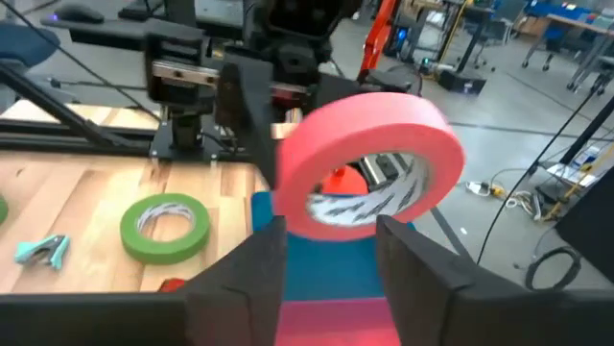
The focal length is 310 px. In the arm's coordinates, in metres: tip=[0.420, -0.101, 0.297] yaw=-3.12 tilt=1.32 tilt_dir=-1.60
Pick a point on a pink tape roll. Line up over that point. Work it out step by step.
Pink tape roll: pixel (374, 123)
Where the gripper would land: below the image
Gap right in the image ≈ 0.021 m
Gap up in the image ≈ 0.061 m
Image right, in the arm's axes = (cos(yaw), sin(yaw)) = (cos(-3.12), sin(-3.12)) = (-1.000, -0.022)
Image up, in the arm's axes = (-sin(yaw), cos(yaw)) = (0.022, -1.000)
Move = gap right × image right + gap up × image up = 0.021 × (-1.000, -0.022) + 0.061 × (0.022, -1.000) = (-0.020, -0.061) m
New position = tip + move = (0.420, -0.101) + (-0.020, -0.061) = (0.400, -0.162) m
Distance to move = √((-0.020)² + (-0.061)²) = 0.064 m
Lined up to begin with (within 0.02 m)? 0.064 ≥ 0.02, so no
